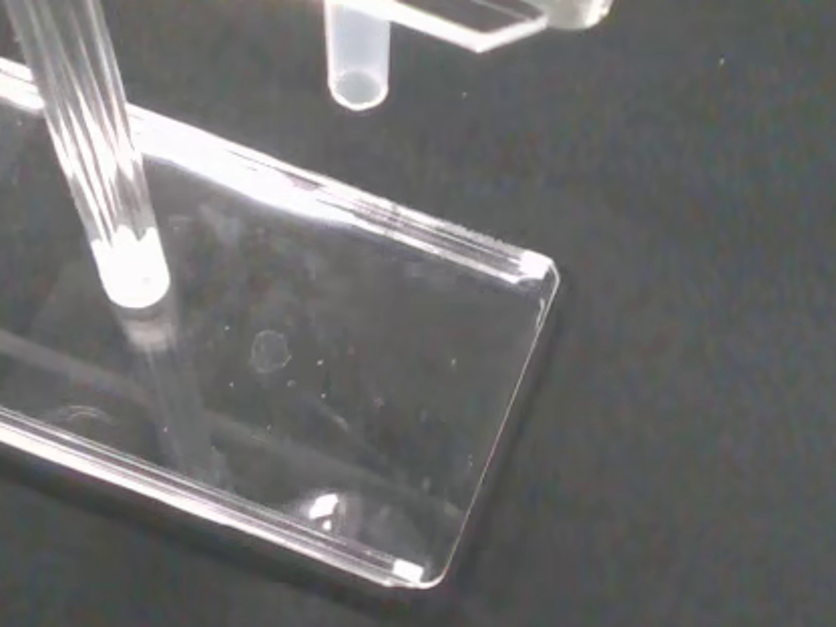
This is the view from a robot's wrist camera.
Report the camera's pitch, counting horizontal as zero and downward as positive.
61°.
